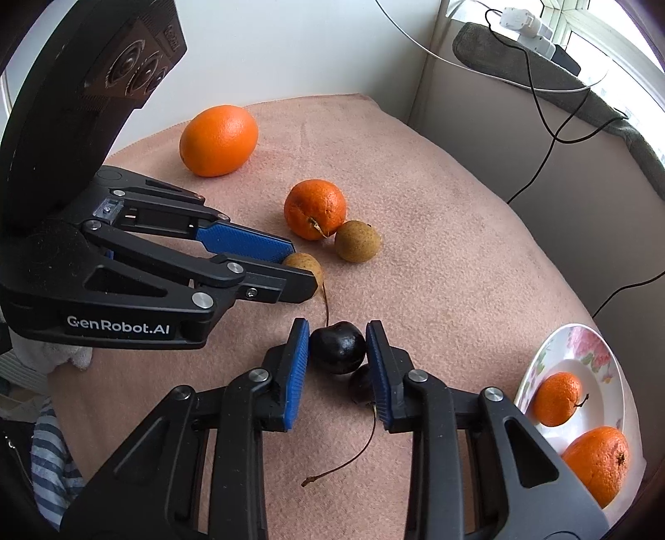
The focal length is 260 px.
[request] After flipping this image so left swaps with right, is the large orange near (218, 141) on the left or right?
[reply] Right
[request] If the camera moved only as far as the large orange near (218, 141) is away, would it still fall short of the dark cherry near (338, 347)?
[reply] No
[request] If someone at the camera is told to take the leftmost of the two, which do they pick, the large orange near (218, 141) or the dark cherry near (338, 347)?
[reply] The large orange
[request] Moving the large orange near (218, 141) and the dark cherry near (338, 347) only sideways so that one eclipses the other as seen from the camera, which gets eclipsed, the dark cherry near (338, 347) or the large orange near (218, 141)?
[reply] The large orange
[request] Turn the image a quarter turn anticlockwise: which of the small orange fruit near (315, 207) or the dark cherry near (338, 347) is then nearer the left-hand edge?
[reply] The small orange fruit
